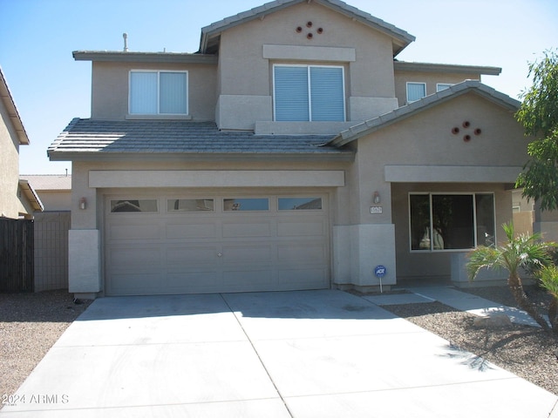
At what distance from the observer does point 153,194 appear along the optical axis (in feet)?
38.7

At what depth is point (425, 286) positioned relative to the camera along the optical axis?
40.9 ft

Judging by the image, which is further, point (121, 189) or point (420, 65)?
point (420, 65)

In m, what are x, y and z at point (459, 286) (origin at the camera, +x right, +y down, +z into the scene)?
(4.16, 1.80, 12.02)

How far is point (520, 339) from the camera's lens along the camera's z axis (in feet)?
24.3

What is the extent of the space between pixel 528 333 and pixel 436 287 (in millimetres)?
4645

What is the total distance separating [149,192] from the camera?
11.8 metres

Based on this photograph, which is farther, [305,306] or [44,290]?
[44,290]

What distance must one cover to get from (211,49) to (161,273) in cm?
644

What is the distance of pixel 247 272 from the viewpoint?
12078 mm

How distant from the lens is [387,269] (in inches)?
458

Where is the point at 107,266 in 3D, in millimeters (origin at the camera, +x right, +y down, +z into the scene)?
(-3812, 1290, 11578)

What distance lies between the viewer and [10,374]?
6.02m

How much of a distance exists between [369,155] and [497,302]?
404 cm

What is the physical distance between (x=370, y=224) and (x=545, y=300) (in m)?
3.77

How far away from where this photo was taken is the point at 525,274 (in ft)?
39.2

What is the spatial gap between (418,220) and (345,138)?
416cm

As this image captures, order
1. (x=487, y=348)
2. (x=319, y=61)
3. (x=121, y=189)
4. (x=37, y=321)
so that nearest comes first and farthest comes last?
(x=487, y=348) → (x=37, y=321) → (x=121, y=189) → (x=319, y=61)

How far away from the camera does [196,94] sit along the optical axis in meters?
14.5

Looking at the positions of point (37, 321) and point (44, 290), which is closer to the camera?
point (37, 321)

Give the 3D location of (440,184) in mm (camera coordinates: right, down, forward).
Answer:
(4388, -674, 14117)

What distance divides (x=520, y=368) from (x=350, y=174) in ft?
21.4

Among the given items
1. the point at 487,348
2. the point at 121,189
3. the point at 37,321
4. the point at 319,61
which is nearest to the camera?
the point at 487,348
